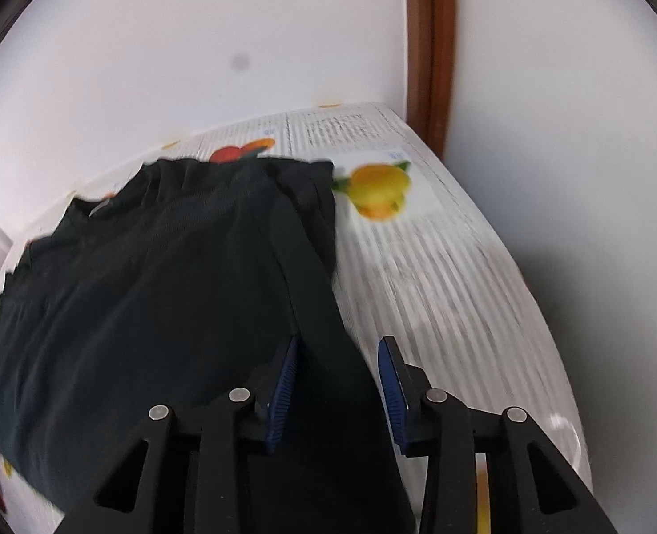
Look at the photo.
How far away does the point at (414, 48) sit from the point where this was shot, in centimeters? Its depth is about 28.6 centimeters.
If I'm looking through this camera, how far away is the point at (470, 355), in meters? The camera is 0.141 meters from the point at (470, 355).
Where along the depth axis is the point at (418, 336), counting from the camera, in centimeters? Depth: 15.3 centimeters.
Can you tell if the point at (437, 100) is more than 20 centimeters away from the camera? Yes.
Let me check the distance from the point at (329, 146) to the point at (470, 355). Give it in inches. Approximately 9.7 inches.
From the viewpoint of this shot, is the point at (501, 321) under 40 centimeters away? Yes.
